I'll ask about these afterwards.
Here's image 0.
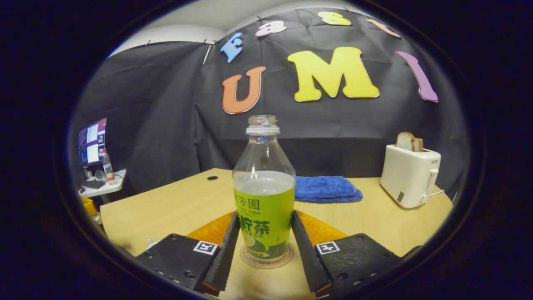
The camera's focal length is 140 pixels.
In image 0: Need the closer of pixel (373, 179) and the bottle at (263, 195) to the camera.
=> the bottle at (263, 195)
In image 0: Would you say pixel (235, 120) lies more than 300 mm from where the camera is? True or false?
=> true
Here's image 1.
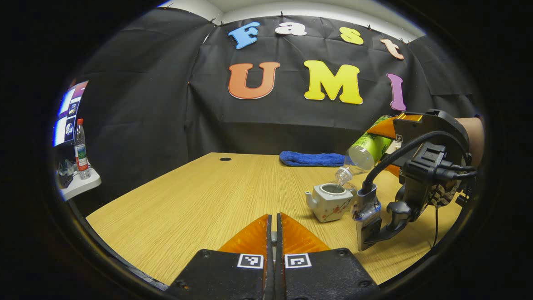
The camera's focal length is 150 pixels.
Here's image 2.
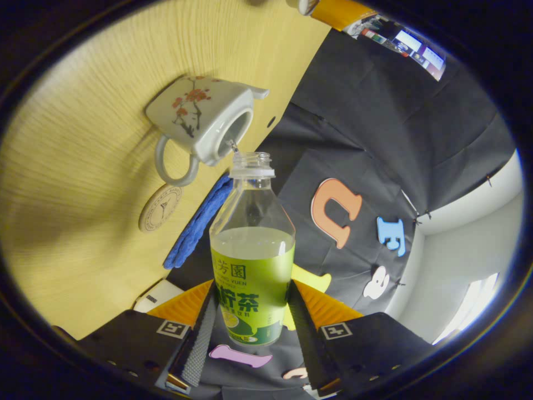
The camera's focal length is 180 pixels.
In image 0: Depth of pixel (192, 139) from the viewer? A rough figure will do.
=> roughly 971 mm
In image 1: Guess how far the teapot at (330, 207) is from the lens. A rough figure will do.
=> roughly 188 mm
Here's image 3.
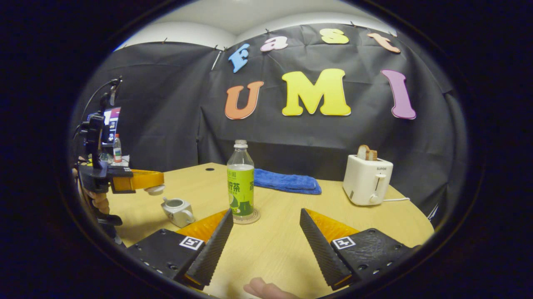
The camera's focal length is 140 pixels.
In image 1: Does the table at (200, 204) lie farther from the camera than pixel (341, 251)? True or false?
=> true
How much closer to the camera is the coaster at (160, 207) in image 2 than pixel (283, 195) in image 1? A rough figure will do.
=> 60 mm
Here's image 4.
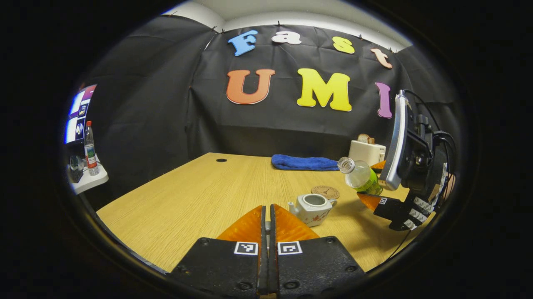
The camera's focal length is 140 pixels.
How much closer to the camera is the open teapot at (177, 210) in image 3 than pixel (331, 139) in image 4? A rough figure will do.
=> 456 mm
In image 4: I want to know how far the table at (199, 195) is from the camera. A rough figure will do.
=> roughly 285 mm
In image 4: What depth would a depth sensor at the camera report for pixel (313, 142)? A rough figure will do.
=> roughly 679 mm
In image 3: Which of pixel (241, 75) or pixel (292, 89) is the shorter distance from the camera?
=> pixel (292, 89)
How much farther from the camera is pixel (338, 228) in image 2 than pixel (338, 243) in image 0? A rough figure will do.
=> 790 mm
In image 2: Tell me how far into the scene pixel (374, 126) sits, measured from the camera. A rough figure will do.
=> roughly 851 mm
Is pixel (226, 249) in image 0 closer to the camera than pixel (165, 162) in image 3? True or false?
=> true
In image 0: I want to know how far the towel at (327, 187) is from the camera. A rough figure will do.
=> roughly 368 mm
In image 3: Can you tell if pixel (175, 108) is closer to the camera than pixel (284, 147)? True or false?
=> false
